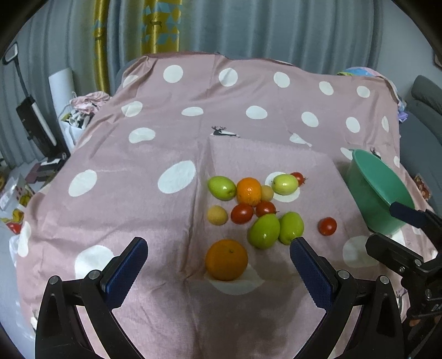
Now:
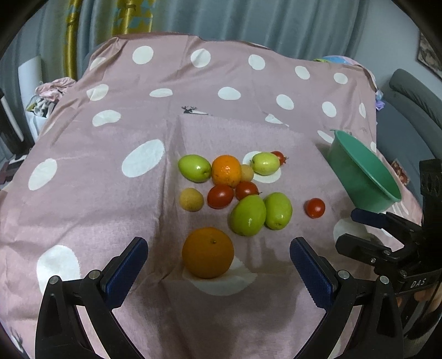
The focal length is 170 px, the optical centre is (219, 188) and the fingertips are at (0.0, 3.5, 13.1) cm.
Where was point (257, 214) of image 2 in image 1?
[271, 230]
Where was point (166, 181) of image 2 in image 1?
[197, 199]
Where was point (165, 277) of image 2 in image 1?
[189, 276]
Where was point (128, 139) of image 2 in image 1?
[163, 157]
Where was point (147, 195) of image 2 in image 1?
[180, 210]
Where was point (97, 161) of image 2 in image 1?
[135, 176]
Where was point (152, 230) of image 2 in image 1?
[183, 239]
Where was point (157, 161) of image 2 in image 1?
[189, 180]
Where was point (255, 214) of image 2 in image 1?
[270, 230]
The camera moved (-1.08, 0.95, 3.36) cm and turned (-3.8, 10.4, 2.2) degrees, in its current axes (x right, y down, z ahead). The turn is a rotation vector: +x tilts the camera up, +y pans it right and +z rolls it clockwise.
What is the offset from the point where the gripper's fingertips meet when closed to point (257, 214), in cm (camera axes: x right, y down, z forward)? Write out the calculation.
In image 1: (271, 230)
Lens distortion: too large to triangulate
Depth ~ 17.2 cm
Right of the camera = (x - centre x) * depth / focal length = (257 - 219) * 17.2 / 170 = 3.8 cm
Down from the camera = (y - centre y) * depth / focal length = (214 - 188) * 17.2 / 170 = 2.6 cm
Offset = (right, down, depth) - fingertips = (3.8, 2.6, 17.2) - (0.0, 3.5, 13.1) = (3.8, -0.9, 4.1) cm
Between the fingers? no
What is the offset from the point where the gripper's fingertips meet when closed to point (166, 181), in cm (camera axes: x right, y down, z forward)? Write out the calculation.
In image 1: (197, 199)
Lens distortion: small
Corrected for the turn = (197, 199) rotated by (3.8, -10.4, -2.2) degrees = (165, 189)
Shift in y = 189 - 181 = 8 px, too small to triangulate
Depth ~ 18.7 cm
Right of the camera = (x - centre x) * depth / focal length = (166 - 219) * 18.7 / 170 = -5.8 cm
Down from the camera = (y - centre y) * depth / focal length = (181 - 188) * 18.7 / 170 = -0.8 cm
Offset = (right, down, depth) - fingertips = (-5.8, -0.8, 18.7) - (0.0, 3.5, 13.1) = (-5.8, -4.3, 5.6) cm
Between the fingers? no
